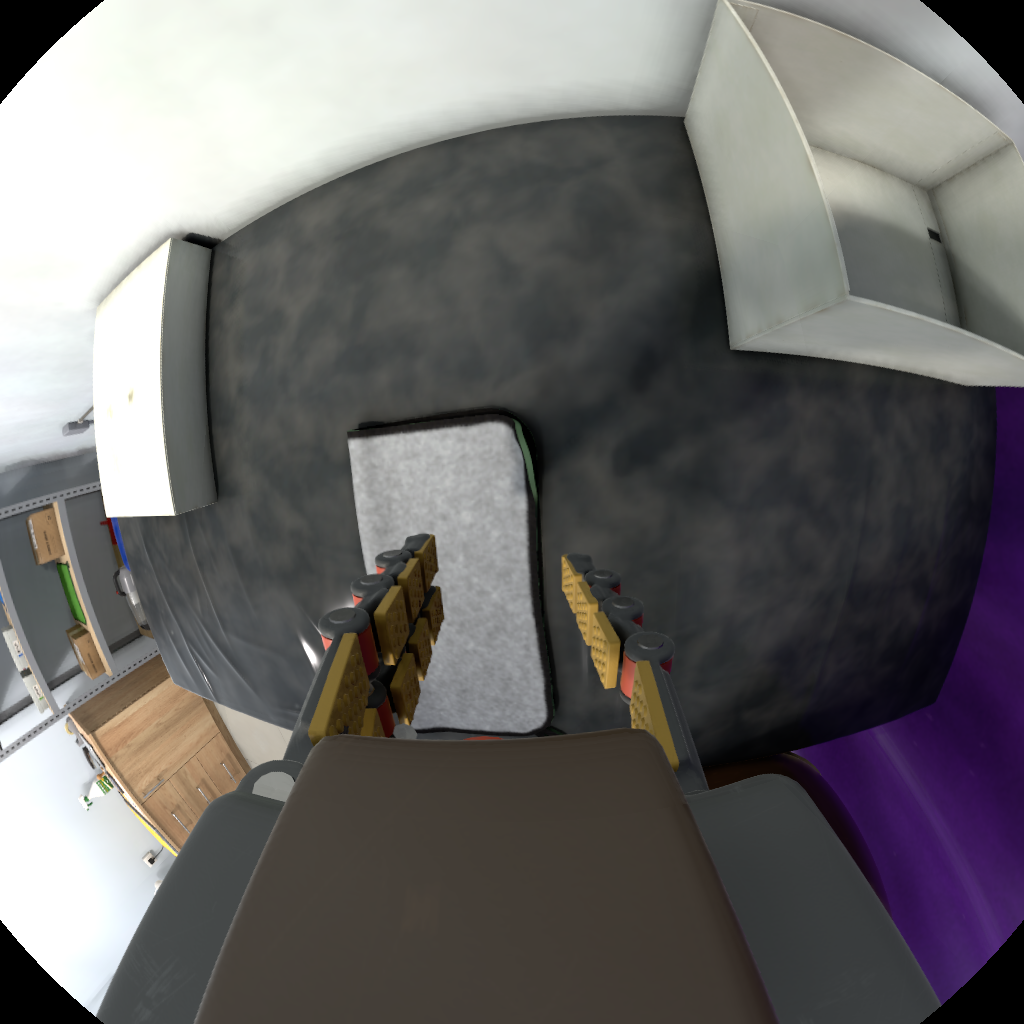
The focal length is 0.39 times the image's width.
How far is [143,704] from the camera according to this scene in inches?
44.75

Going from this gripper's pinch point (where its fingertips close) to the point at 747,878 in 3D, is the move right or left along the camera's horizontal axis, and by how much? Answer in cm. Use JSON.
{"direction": "right", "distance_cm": 3.1}

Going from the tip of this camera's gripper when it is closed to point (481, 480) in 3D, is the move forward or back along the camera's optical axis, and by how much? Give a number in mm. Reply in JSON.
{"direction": "forward", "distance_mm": 118}

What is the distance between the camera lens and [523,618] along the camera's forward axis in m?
0.30

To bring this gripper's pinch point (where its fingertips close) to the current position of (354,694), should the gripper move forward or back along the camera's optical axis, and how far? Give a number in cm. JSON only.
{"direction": "back", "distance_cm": 8.7}

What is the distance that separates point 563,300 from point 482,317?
60 mm

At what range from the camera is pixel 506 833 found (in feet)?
0.07

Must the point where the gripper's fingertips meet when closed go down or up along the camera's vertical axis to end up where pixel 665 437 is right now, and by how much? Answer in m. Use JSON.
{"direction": "up", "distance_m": 0.087}

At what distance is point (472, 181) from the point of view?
0.23m

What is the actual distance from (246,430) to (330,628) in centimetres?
33.3

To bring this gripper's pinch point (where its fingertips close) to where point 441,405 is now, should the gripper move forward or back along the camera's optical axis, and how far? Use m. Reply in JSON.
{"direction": "forward", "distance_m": 0.118}

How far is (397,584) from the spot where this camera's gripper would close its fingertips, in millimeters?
49

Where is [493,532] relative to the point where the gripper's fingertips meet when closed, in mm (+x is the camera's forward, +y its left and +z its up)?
(125, 9, 19)

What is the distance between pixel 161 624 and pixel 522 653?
1.970 feet

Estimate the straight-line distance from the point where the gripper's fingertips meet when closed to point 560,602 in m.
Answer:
0.15

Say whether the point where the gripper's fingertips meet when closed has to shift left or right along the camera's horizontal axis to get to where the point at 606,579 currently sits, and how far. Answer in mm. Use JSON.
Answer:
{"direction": "right", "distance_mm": 42}

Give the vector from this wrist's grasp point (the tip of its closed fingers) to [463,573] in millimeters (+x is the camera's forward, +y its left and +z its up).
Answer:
(138, 33, -13)

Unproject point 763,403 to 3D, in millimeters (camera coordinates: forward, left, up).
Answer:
(239, -183, 79)

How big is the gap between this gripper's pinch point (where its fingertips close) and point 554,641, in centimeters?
16.9

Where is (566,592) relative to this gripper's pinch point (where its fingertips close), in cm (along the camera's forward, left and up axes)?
(1.2, -3.0, -0.2)
